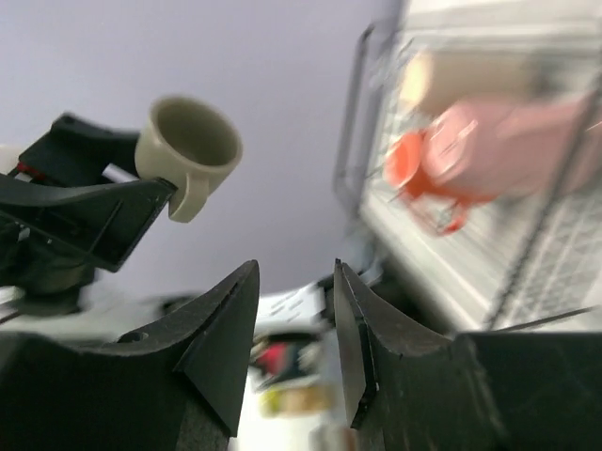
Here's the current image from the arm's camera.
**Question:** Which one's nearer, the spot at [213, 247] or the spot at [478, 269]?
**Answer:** The spot at [478, 269]

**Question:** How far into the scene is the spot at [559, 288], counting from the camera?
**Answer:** 34.0 centimeters

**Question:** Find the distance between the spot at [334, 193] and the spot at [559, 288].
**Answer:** 53.1 centimeters

